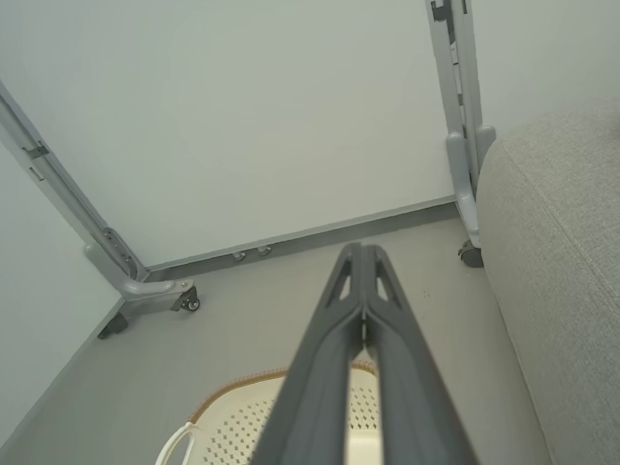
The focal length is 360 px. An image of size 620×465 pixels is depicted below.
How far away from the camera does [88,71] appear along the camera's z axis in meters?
0.825

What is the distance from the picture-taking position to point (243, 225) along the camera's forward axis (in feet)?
3.297

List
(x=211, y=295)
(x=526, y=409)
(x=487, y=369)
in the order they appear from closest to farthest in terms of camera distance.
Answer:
(x=526, y=409) < (x=487, y=369) < (x=211, y=295)

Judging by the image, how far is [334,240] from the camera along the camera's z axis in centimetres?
102.6

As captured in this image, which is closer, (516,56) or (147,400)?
(516,56)

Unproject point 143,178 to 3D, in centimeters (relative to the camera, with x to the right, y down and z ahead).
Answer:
(-42.7, -14.0, 96.4)

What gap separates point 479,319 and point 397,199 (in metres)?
0.366

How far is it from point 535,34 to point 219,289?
97.4cm

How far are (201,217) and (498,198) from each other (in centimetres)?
78.7

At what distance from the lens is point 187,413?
73.0 cm

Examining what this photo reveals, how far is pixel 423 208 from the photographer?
0.880 metres

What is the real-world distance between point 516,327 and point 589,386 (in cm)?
16.3

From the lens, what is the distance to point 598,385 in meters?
0.224

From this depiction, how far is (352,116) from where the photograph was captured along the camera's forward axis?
789 millimetres

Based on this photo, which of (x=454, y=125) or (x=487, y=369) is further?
(x=454, y=125)

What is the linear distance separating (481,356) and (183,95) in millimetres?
807

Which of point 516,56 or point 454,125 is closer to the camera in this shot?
point 516,56

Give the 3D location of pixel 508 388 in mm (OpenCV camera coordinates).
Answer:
(301, 237, 512)

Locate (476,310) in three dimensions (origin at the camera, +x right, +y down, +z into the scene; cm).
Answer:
(31.4, 14.9, 64.5)

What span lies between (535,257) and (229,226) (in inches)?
32.26

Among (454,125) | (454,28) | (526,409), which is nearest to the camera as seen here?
(526,409)

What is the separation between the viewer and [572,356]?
25.4 centimetres

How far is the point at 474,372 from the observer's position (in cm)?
55.5
